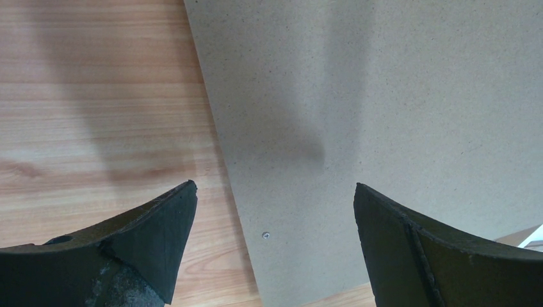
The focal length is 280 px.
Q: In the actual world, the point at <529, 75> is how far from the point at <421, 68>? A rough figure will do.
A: 9 cm
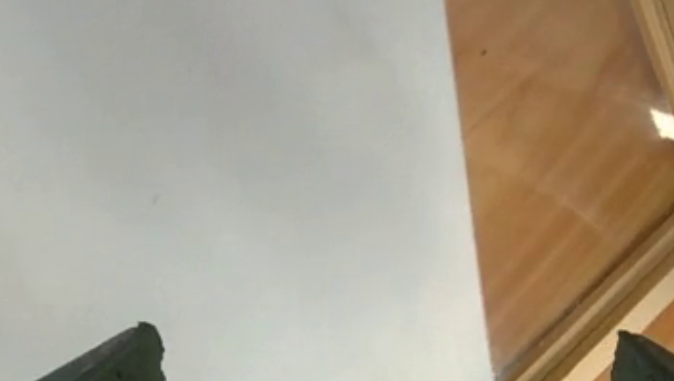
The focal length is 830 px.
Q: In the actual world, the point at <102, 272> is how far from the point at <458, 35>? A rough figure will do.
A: 17 cm
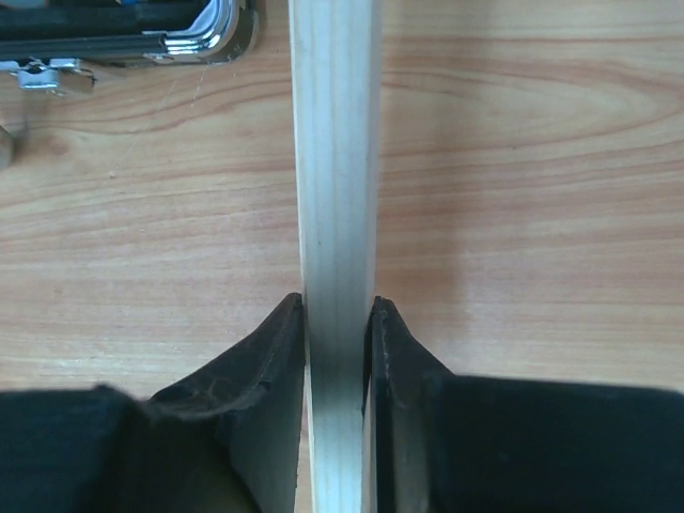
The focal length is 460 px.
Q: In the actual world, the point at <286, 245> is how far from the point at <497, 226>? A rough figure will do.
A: 8 cm
